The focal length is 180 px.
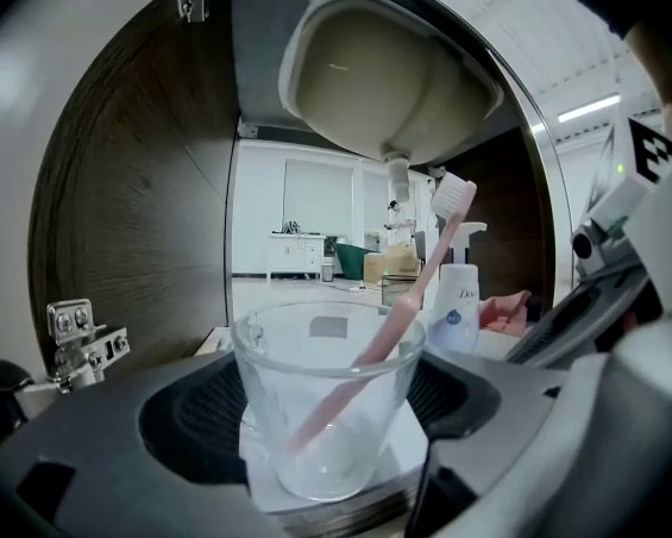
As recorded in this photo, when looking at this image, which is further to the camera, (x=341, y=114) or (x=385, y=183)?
(x=385, y=183)

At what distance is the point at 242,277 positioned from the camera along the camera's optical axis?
323.6cm

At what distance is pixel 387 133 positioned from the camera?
0.31 metres

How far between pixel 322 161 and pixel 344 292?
3188 millimetres

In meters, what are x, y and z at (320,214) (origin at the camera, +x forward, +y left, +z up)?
(3.815, 0.332, 1.186)

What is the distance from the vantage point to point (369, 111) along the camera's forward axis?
26.6 cm

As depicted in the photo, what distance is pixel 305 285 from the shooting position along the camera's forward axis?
255.4cm

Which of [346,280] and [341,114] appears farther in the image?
[346,280]

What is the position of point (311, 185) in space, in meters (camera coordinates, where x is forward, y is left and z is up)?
(3.708, 0.538, 1.855)

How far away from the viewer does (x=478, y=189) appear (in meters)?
0.50

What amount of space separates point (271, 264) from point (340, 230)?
5.850 ft

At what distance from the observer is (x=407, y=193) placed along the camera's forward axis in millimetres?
357

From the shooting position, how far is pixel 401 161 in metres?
0.34

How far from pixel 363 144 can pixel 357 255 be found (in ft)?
9.38

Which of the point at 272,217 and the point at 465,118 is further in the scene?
the point at 272,217

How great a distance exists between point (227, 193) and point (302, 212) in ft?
11.52

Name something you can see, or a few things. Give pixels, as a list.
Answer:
- sink basin [387,79]
- glass [328,399]
- toothbrush [416,293]

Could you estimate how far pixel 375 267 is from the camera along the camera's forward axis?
9.501 feet
